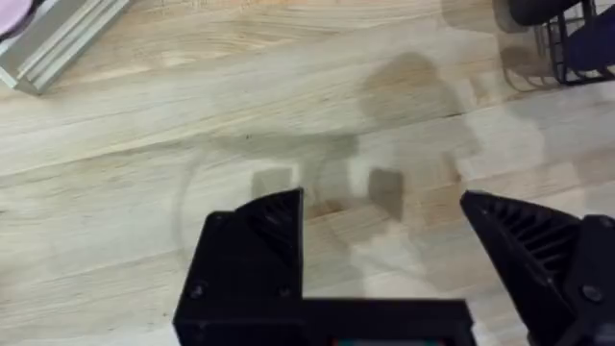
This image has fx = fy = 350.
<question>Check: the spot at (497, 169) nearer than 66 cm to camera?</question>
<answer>yes</answer>
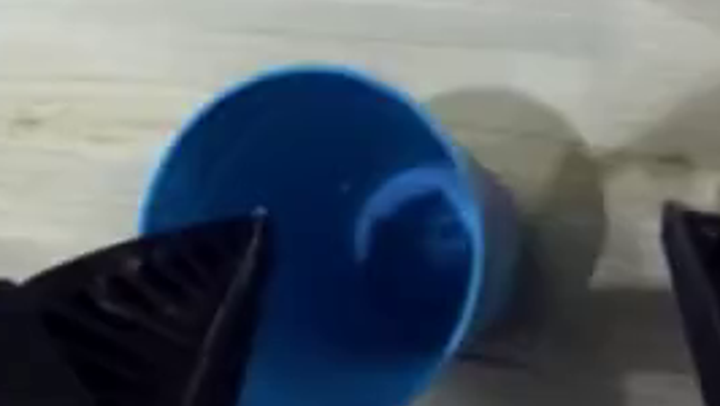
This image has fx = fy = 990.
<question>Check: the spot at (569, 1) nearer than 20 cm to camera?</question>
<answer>no</answer>
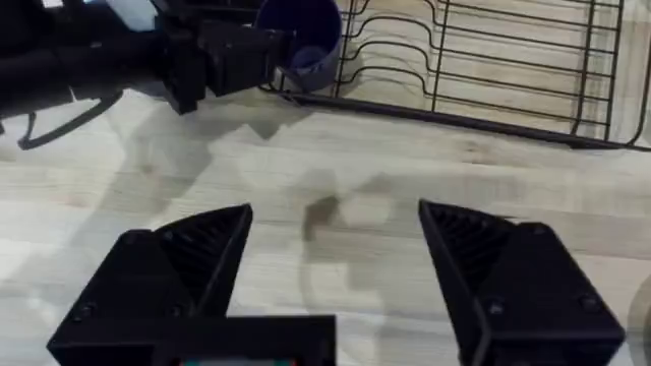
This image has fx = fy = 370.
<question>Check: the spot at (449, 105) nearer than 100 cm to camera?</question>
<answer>yes</answer>
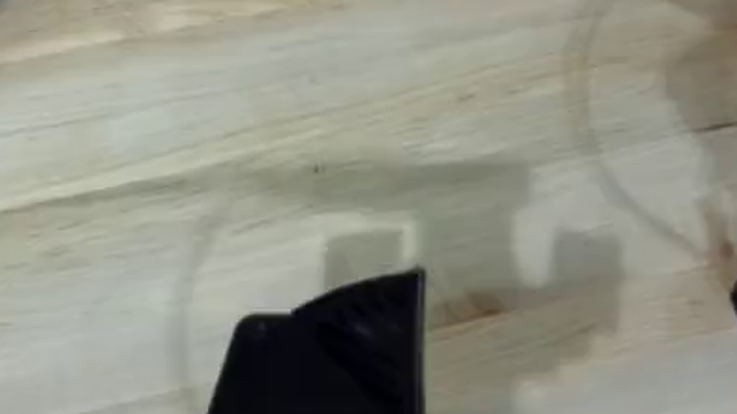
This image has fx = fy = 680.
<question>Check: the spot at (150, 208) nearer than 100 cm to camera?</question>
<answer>yes</answer>
